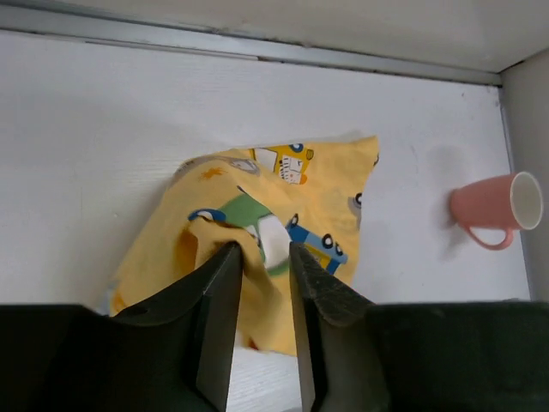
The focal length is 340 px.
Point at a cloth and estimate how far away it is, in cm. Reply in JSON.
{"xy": [313, 184], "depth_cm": 41.7}
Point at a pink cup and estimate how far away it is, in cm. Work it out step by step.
Location: (506, 202)
Opposite edges: (488, 178), (510, 243)
Apparent size = sqrt((510 - 488)^2 + (243 - 178)^2) = 69 px
Real size ≈ 9.6 cm
Distance = focal length * real size / apparent size = 340 * 9.6 / 69 = 47.3 cm
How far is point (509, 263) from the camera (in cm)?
61.0
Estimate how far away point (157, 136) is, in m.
0.346
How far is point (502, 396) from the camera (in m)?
0.029
